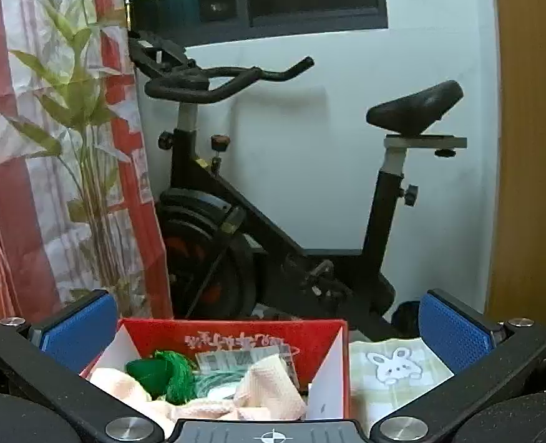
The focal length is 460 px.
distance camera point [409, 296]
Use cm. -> 154.4 cm
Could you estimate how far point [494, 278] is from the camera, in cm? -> 79.0 cm
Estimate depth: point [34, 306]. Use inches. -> 35.8 in
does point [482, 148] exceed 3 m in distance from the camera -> no
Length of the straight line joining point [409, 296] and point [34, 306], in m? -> 1.173 m
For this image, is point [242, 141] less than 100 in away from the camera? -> yes
